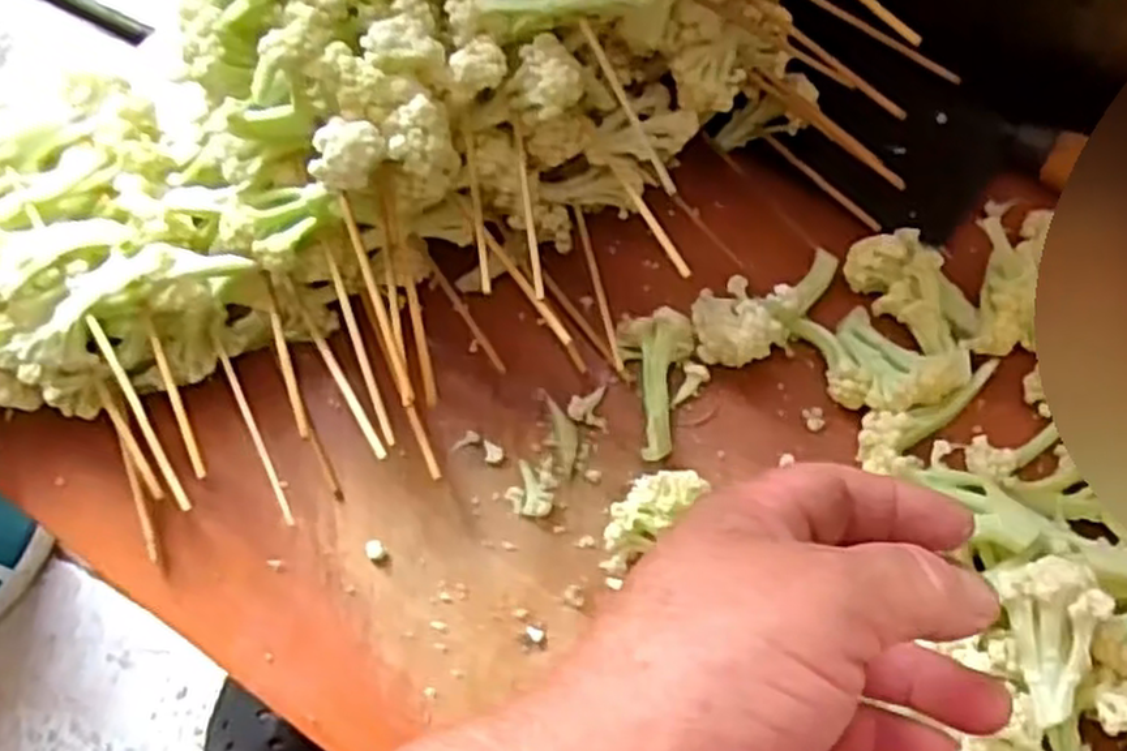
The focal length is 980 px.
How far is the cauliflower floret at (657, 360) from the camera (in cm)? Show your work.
Opposite edges: (635, 318), (667, 457)
Actual size ≈ 6.2 cm
Size in pixels = √((667 - 635)² + (457 - 318)²) = 143 px
Depth = focal length × actual size / size in pixels = 980 × 6.2 / 143 = 42.5 cm
